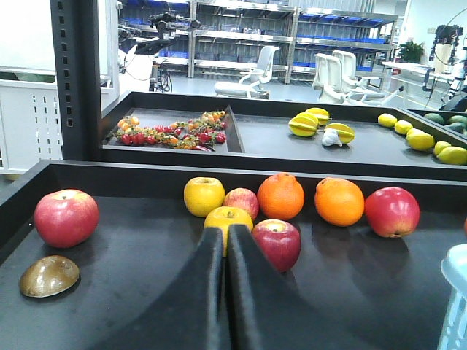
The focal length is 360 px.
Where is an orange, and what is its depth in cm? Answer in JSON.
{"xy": [281, 193], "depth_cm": 69.2}
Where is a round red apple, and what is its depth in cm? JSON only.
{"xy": [66, 213], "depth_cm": 55.2}
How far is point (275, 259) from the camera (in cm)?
54.3
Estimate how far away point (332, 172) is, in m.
0.894
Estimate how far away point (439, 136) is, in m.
1.260
